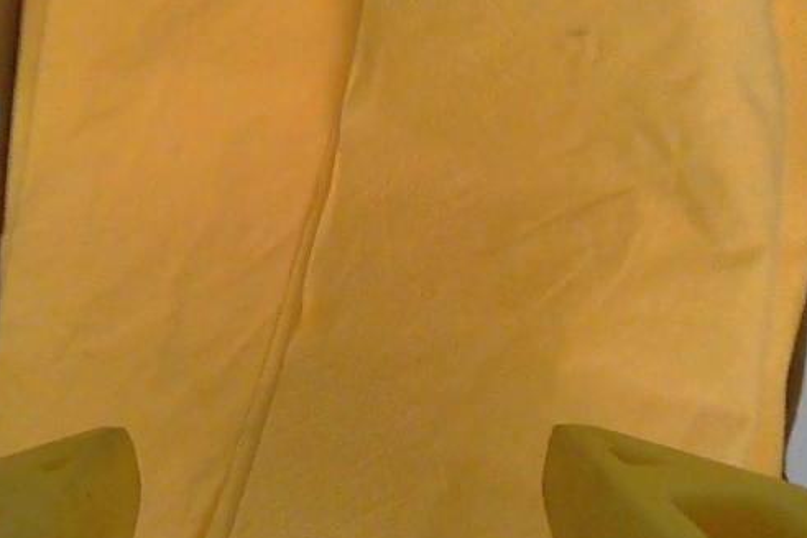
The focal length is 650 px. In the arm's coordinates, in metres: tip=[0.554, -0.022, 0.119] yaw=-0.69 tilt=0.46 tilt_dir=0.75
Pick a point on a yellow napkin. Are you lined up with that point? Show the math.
Yellow napkin: pixel (176, 112)
Going straight down, the gripper lands at: (323, 361)
Gap right in the image: about -0.035 m
Gap up in the image: about 0.062 m
Image right, in the arm's axes = (cos(yaw), sin(yaw)) = (cos(-0.69), sin(-0.69)) = (0.771, -0.637)
Image up, in the arm's axes = (-sin(yaw), cos(yaw)) = (0.637, 0.771)
Move = gap right * image right + gap up * image up = -0.035 * (0.771, -0.637) + 0.062 * (0.637, 0.771) = (0.013, 0.070) m
Target = tip + move = (0.554, -0.022) + (0.013, 0.070) = (0.567, 0.048) m
Length of the move = sqrt(0.013^2 + 0.070^2) = 0.071 m
Lined up (within 0.02 m)? 0.071 >= 0.02, so no
